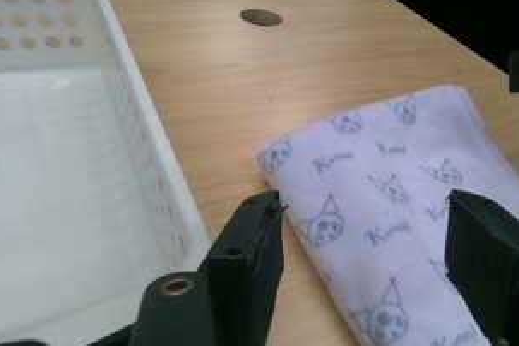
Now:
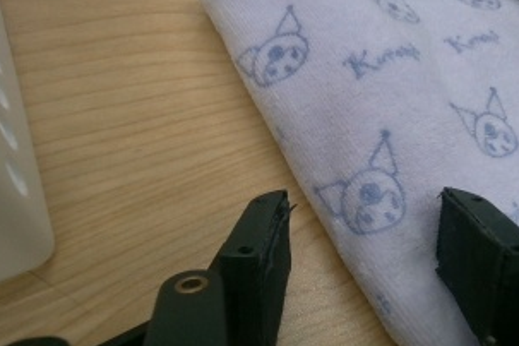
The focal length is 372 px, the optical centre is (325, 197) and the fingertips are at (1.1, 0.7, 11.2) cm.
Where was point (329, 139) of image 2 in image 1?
[359, 284]
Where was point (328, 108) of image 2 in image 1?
[357, 264]
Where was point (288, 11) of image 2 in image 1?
[329, 197]
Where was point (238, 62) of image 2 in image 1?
[297, 227]
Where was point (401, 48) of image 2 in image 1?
[399, 225]
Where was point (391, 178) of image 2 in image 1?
[397, 307]
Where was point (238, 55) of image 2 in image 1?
[297, 223]
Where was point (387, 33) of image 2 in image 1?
[391, 214]
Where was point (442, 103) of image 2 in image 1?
[425, 261]
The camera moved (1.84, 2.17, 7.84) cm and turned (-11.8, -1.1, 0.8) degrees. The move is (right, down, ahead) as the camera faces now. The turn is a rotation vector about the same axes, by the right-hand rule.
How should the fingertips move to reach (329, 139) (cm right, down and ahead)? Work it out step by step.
In image 1: (359, 284)
Lens distortion: small
With the camera's turn undone = (359, 284) rotated by (11.8, 1.1, -0.8) degrees = (366, 205)
Shift in y = 205 - 139 = 66 px
Pixels from centre = 205 - 197 = 8 px
Depth = (focal length * move down - pixels from centre * move ahead) / shift = (372 * 2.17 - 8 * 7.84) / 66 = (807.24 - 62.72) / 66 = 744.52 / 66 = 11.3 cm
Right of the camera = (x - centre x) * depth / focal length = (329 - 325) * 11.3 / 372 = 0.1 cm
Down from the camera = (y - centre y) * depth / focal length = (139 - 197) * 11.3 / 372 = -1.8 cm
From the fingertips = (right, down, depth) - fingertips = (0.1, -1.8, 11.3) - (1.1, 0.7, 11.2) = (-1.0, -2.5, 0.1) cm
Would closing now pinch that exact spot? no
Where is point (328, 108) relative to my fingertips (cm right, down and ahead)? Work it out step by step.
In image 1: (357, 264)
Lens distortion: small
With the camera's turn undone = (357, 264) rotated by (11.8, 1.1, -0.8) degrees = (364, 186)
Shift in y = 186 - 108 = 78 px
Pixels from centre = 186 - 197 = -11 px
Depth = (focal length * move down - pixels from centre * move ahead) / shift = (372 * 2.17 - (-11) * 7.84) / 78 = (807.24 - (-86.24)) / 78 = 893.48 / 78 = 11.5 cm
Right of the camera = (x - centre x) * depth / focal length = (328 - 325) * 11.5 / 372 = 0.1 cm
Down from the camera = (y - centre y) * depth / focal length = (108 - 197) * 11.5 / 372 = -2.8 cm
From the fingertips = (right, down, depth) - fingertips = (0.1, -2.8, 11.5) - (1.1, 0.7, 11.2) = (-1.0, -3.5, 0.3) cm
Would closing now pinch that exact spot? no
